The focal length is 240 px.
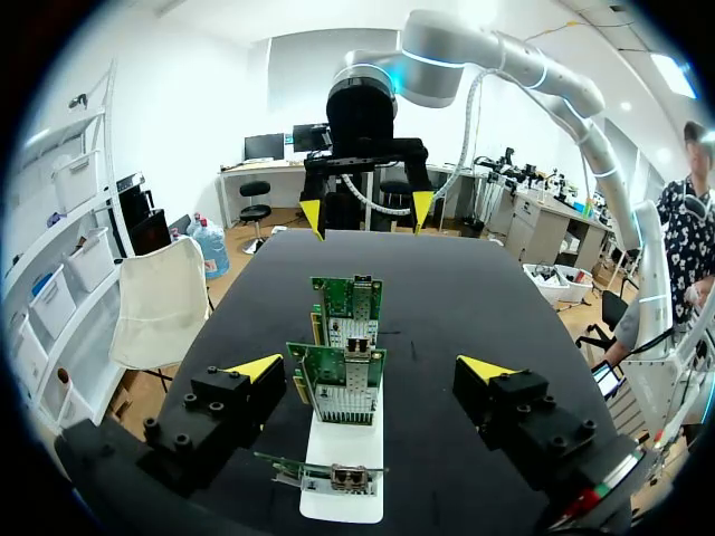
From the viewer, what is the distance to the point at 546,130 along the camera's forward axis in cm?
202.2

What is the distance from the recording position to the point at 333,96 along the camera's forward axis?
0.18 metres

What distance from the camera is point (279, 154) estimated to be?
2.63 metres

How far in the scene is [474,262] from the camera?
1.784ft

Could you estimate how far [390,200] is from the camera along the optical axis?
2.27 meters

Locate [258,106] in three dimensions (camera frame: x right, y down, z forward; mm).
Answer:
(-1454, -2210, 2283)

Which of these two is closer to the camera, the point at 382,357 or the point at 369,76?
the point at 382,357

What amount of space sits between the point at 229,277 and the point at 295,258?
1569mm

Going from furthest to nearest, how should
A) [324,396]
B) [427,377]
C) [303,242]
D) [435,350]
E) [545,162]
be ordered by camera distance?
[545,162]
[303,242]
[435,350]
[427,377]
[324,396]

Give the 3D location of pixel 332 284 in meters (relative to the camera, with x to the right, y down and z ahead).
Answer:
(-0.032, 0.010, 0.209)

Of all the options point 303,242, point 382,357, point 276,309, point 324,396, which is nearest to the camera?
point 382,357

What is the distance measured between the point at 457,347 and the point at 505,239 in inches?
85.02

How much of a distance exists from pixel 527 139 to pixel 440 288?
3145 millimetres

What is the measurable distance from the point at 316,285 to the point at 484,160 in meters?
2.52

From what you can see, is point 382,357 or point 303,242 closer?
point 382,357

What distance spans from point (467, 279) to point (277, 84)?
3266 mm

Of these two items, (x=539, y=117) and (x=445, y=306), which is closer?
(x=445, y=306)

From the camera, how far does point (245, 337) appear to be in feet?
1.05

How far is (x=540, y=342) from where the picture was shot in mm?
326

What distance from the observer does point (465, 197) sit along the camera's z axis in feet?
8.65

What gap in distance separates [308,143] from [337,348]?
282.9 centimetres

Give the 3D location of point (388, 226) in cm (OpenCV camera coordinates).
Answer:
(19.4, -46.2, 226.7)

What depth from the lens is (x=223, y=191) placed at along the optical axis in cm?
228.7
